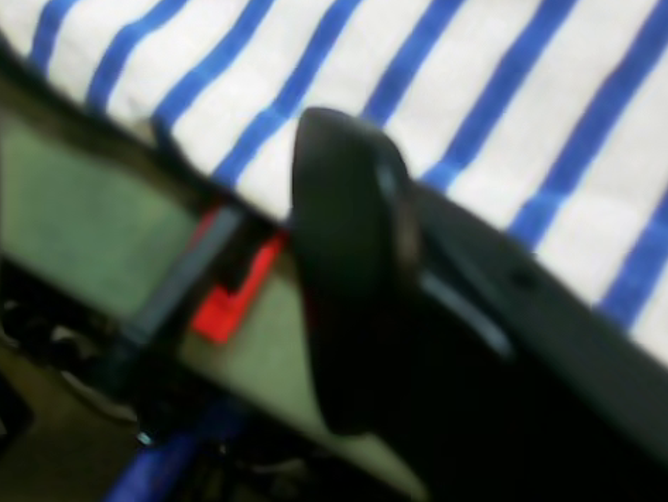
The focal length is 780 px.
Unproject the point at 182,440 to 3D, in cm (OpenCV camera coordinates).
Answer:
(-3.6, 4.5, 18.3)

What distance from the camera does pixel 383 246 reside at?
84 mm

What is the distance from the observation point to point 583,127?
15.7 centimetres

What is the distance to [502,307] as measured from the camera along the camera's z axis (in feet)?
0.25

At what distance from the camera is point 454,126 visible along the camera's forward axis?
0.16 meters

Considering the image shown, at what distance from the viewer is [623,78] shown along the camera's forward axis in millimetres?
157

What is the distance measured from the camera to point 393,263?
0.08 meters

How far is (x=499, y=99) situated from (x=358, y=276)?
0.271 feet

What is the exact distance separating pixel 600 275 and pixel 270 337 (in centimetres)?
6.2

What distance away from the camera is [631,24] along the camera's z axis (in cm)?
15.8

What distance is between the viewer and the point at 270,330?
164 mm

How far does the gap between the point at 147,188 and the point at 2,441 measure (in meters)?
0.86

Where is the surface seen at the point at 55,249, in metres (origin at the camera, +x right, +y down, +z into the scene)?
(-0.066, 0.000, 0.176)

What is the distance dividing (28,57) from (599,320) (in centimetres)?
13.5

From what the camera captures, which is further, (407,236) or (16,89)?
(16,89)

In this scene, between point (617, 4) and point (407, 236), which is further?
point (617, 4)

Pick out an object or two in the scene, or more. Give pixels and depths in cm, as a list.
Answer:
- red clamp (235,304): 16.0 cm

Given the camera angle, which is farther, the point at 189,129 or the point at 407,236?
the point at 189,129
